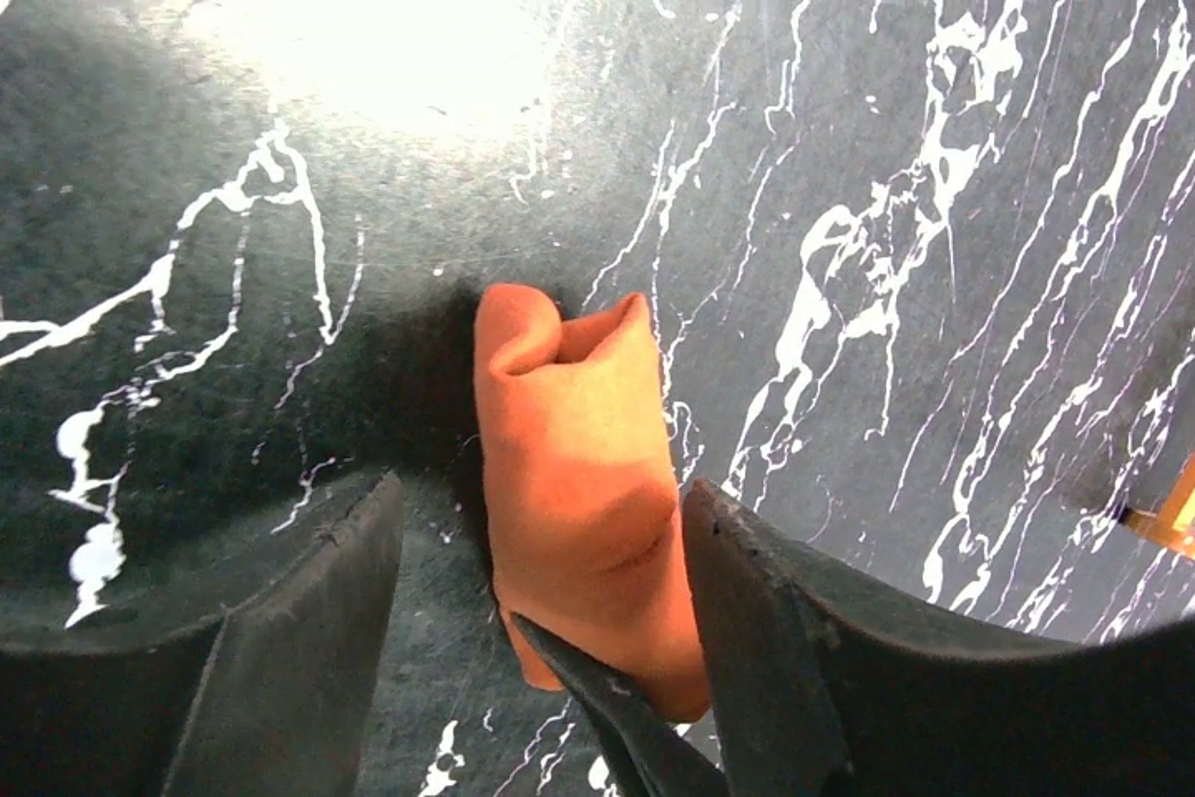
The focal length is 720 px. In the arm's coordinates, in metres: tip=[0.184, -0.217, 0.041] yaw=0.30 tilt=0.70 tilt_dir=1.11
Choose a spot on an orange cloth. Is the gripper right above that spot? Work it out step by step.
Orange cloth: at (581, 482)
Going straight down, the gripper lands at: (539, 490)
Error right in the image ≈ 0.005 m
Error up in the image ≈ 0.004 m
Image right, in the arm's axes = (cos(yaw), sin(yaw)) = (cos(0.30), sin(0.30)) = (0.955, 0.296)
Image up, in the arm's axes = (-sin(yaw), cos(yaw)) = (-0.296, 0.955)
Move = error right · image right + error up · image up = 0.005 · (0.955, 0.296) + 0.004 · (-0.296, 0.955) = (0.004, 0.005) m
Goal = tip + move = (0.184, -0.217) + (0.004, 0.005) = (0.188, -0.212) m
Distance to move = √(0.004² + 0.005²) = 0.006 m
Lined up (within 0.02 m)? 0.006 < 0.02, so yes
